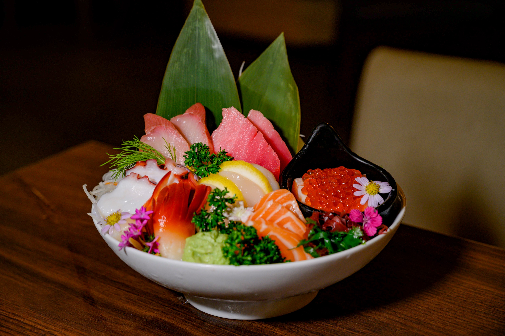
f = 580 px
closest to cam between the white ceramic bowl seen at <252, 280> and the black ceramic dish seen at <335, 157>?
white ceramic bowl
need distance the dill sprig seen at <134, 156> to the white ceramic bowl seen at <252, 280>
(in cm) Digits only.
16.4
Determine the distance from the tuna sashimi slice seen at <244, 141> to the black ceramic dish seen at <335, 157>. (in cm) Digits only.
7.1
